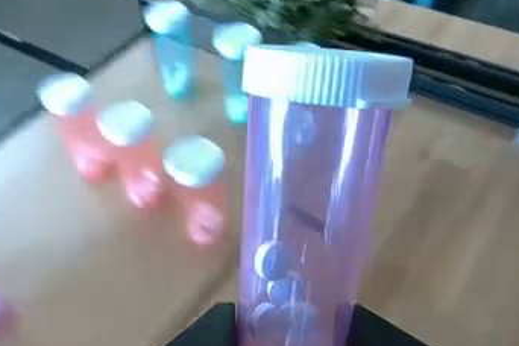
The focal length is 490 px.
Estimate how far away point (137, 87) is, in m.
0.375
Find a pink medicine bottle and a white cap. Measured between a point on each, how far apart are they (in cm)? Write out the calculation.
Pink medicine bottle: pixel (62, 88), depth ≈ 27.7 cm
White cap: pixel (299, 73), depth ≈ 8.1 cm
Difference in the image plane ≈ 12.9 cm
Depth difference = 27.7 - 8.1 = 19.6 cm
Straight-line distance = √(difference in the image plane² + depth difference²) = √(12.9² + 19.6²) = 23.5 cm
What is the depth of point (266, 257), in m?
0.095
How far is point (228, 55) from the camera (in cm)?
30.5
